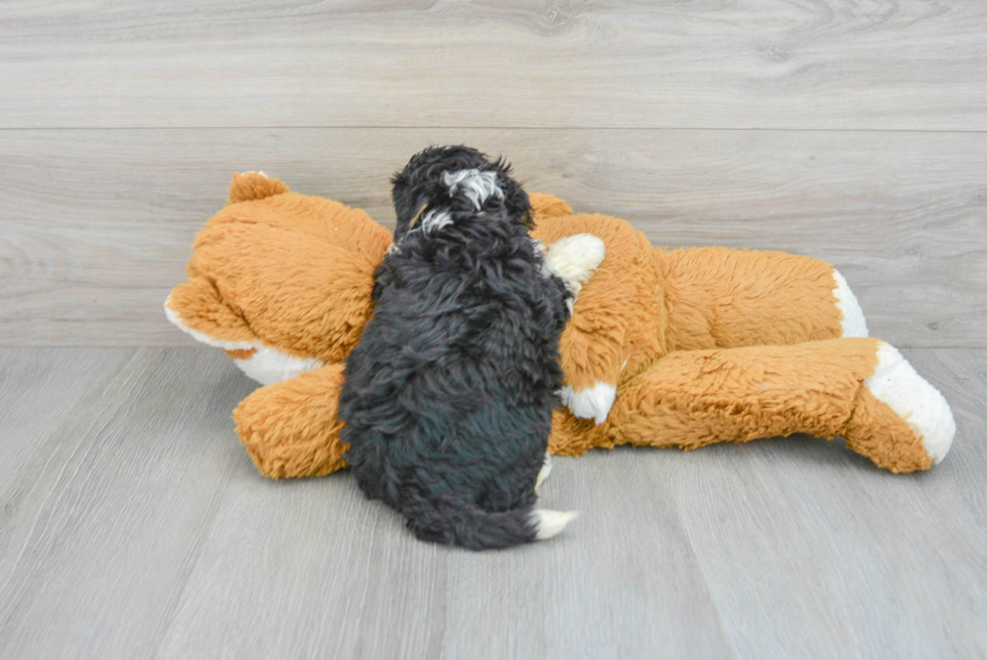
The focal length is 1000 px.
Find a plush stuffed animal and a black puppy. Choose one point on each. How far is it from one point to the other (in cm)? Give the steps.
Plush stuffed animal: pixel (612, 342), depth ≈ 74.6 cm
Black puppy: pixel (457, 358), depth ≈ 67.6 cm
Gap in the image plane ≈ 11.4 cm
Depth gap = 74.6 - 67.6 = 7.0 cm
Straight-line distance = √(gap in the image plane² + depth gap²) = √(11.4² + 7.0²) = 13.4 cm
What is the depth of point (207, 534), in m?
0.689
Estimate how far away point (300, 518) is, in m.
0.702
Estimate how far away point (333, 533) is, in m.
0.688
